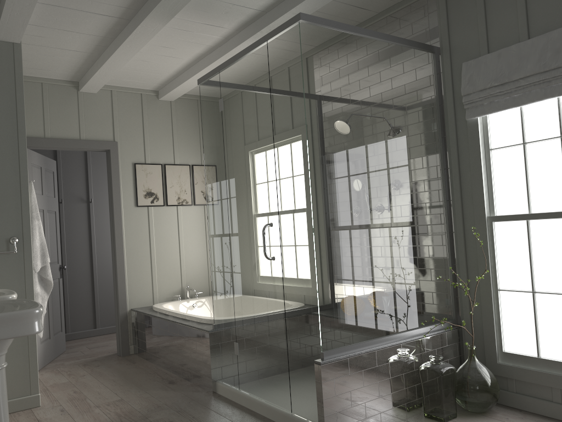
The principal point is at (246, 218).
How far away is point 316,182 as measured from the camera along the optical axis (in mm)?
2684

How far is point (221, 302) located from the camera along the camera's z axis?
3533mm

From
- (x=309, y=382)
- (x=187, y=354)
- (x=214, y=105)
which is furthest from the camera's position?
(x=187, y=354)

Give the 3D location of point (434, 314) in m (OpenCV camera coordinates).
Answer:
(1.22, 0.63, 3.17)

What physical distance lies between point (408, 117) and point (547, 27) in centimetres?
88

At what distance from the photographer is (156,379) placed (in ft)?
13.3

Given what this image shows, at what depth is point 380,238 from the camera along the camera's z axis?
9.62 ft

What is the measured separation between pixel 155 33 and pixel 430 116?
2060mm

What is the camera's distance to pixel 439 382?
2793 mm

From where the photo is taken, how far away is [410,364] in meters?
2.95

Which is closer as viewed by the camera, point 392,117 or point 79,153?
point 392,117

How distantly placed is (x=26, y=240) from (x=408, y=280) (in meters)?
2.70

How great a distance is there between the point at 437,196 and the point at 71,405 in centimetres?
298

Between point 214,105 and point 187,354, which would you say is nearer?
point 214,105

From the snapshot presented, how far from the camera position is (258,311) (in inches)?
123

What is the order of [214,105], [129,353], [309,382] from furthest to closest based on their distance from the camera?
[129,353] > [214,105] > [309,382]

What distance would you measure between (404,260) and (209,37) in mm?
2358

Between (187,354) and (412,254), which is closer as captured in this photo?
(412,254)

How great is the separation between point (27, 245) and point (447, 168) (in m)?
3.04

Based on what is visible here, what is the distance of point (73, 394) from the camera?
377 centimetres

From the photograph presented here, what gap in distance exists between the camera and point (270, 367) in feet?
9.99

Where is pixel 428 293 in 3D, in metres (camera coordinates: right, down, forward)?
(1.18, 0.49, 3.15)

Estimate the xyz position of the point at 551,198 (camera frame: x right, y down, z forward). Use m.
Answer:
(1.75, -0.11, 2.79)
